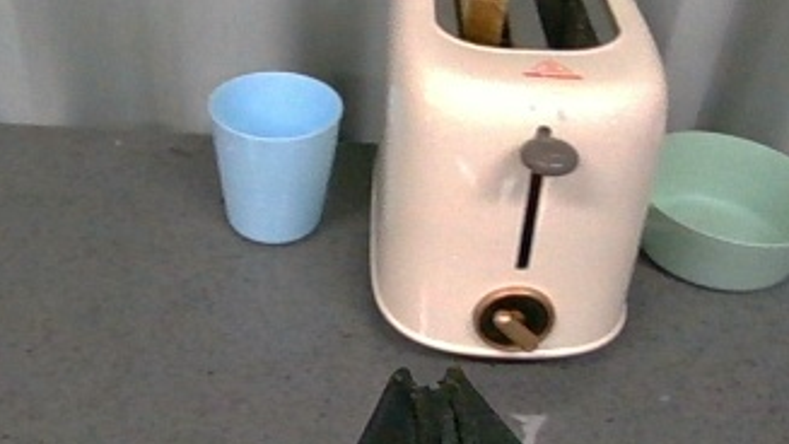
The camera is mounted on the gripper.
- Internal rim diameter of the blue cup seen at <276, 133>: 8 cm
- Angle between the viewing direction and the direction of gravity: 55°
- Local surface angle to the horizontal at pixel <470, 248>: 89°
